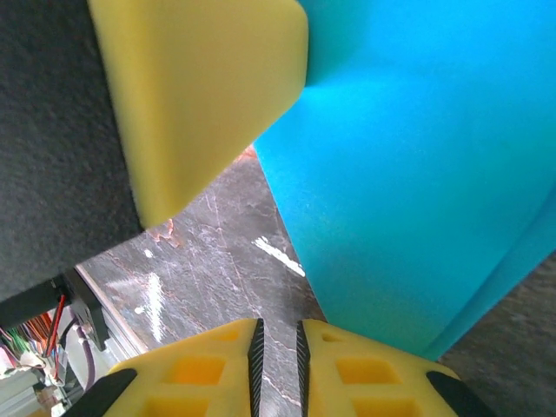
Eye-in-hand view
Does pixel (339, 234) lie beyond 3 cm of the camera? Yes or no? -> yes
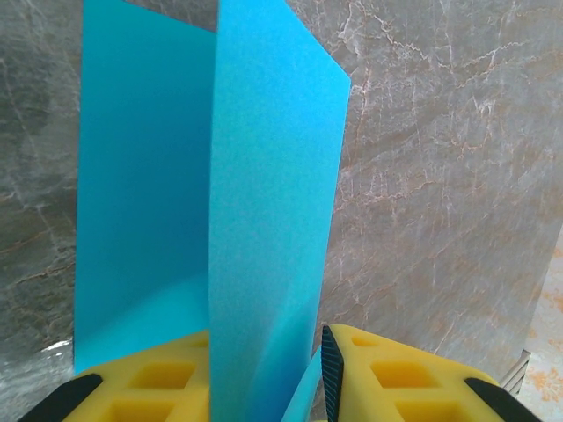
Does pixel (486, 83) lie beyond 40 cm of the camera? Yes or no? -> no
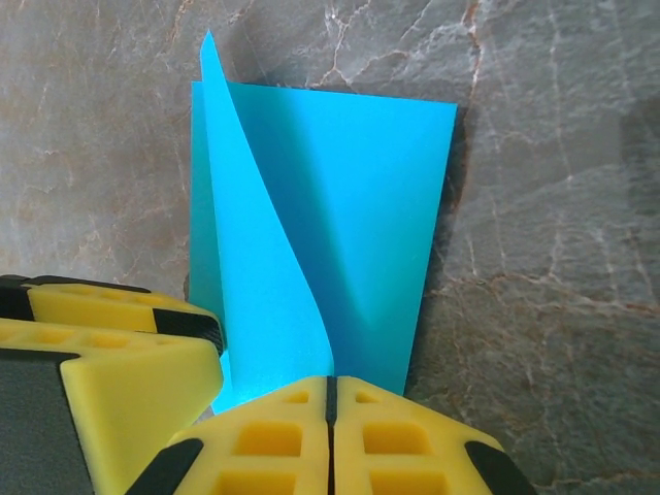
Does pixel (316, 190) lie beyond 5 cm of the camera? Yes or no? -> yes
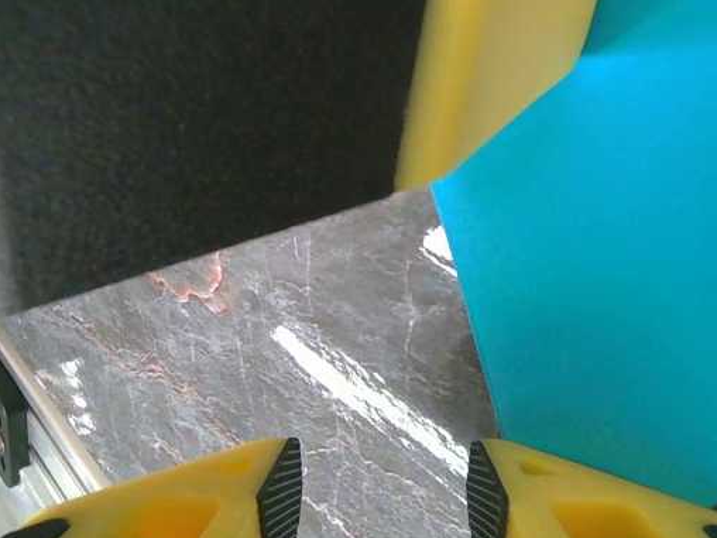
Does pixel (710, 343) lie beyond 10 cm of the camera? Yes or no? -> no
